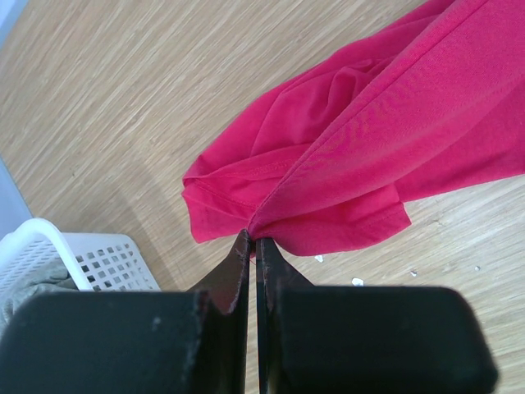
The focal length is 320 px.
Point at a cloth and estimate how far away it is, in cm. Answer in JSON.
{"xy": [411, 114], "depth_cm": 18.1}
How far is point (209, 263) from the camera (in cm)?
34.1
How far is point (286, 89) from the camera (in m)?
0.27
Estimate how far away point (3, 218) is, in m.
0.48
